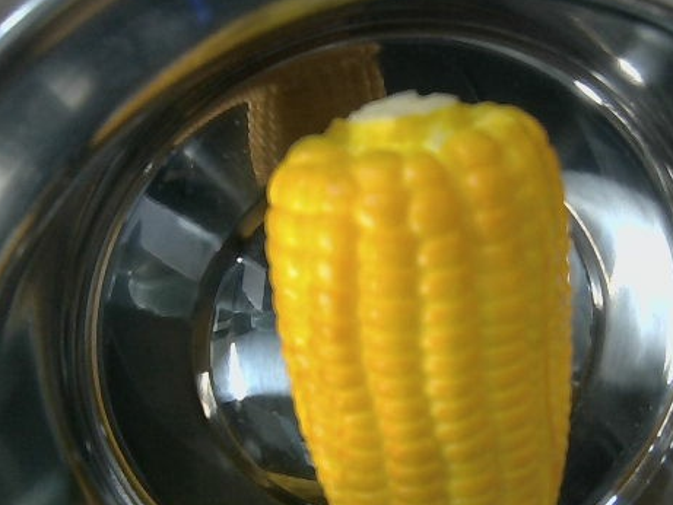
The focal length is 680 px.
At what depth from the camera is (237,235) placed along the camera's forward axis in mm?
198

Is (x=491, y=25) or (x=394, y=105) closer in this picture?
(x=394, y=105)

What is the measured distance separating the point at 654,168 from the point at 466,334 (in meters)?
0.119

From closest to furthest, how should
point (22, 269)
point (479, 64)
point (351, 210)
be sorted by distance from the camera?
1. point (351, 210)
2. point (22, 269)
3. point (479, 64)

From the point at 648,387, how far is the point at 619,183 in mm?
72

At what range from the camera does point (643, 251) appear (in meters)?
0.209

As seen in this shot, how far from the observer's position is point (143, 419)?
7.89 inches

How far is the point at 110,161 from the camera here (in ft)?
0.513

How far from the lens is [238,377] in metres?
0.216

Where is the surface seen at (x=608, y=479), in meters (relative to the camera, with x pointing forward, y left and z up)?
(0.225, -0.094, -0.079)

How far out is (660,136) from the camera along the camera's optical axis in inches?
7.15

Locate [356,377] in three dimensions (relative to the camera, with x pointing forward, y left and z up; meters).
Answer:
(0.108, -0.003, -0.020)

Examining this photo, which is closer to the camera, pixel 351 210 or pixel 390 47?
pixel 351 210

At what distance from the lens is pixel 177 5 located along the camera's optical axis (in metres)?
0.111

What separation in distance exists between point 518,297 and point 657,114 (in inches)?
4.00

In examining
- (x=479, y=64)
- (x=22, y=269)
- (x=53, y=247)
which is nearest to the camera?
(x=22, y=269)

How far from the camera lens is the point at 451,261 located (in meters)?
0.100

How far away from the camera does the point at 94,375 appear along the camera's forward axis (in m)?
0.185

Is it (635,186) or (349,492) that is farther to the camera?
(635,186)

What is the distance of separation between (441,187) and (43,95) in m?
0.064

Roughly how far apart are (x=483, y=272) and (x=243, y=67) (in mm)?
80

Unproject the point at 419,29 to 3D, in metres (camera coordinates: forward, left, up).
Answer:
(0.167, -0.020, 0.054)

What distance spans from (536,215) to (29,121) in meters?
0.081
